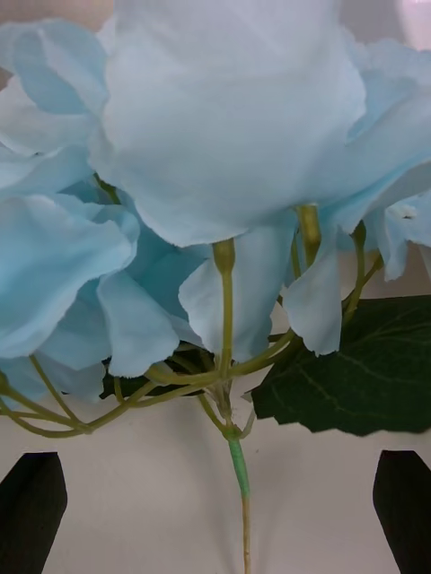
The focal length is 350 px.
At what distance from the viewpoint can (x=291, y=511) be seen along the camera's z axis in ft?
0.510

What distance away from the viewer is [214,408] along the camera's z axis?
14.3cm

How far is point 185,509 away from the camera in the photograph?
153 millimetres

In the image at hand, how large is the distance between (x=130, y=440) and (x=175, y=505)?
3.7cm

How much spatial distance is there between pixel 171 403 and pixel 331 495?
83mm

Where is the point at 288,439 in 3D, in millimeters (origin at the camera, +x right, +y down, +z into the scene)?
(33, 64, 149)

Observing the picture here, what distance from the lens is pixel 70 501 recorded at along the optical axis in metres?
0.151

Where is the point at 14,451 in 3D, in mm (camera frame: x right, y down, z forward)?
(-81, 68, 145)

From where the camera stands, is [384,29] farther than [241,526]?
No

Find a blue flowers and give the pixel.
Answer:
(216, 135)

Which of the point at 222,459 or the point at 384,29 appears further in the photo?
the point at 222,459

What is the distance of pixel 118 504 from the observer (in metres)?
0.152

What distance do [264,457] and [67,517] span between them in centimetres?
9.0

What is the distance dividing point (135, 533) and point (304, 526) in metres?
0.076

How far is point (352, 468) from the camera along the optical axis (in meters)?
0.152

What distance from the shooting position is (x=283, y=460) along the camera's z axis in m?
0.150

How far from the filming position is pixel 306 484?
0.153m
